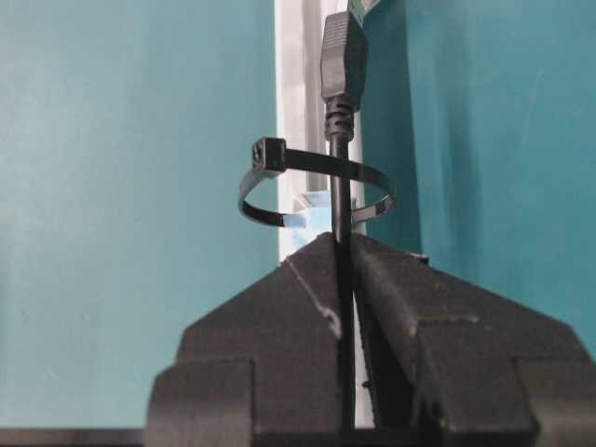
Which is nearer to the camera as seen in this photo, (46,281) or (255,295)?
(255,295)

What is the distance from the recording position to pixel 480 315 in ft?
0.284

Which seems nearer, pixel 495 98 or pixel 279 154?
pixel 279 154

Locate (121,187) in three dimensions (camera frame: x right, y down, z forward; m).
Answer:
(-0.069, -0.018, 0.241)

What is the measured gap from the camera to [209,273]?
23.0cm

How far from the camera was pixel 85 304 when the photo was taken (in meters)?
0.231

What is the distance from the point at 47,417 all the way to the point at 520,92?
0.216m

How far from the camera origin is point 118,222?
0.238 m

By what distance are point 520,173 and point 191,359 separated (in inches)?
7.25

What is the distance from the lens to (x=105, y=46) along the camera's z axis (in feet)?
0.843

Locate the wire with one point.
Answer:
(341, 199)

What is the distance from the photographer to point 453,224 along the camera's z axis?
0.737ft

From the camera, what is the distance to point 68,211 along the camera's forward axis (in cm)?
24.1

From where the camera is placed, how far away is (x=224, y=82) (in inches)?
9.75

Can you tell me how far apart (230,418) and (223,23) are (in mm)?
219

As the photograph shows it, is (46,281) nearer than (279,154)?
No

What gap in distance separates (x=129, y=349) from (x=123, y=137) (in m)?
0.085

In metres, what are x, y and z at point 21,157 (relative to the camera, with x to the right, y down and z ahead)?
(-0.112, -0.031, 0.249)
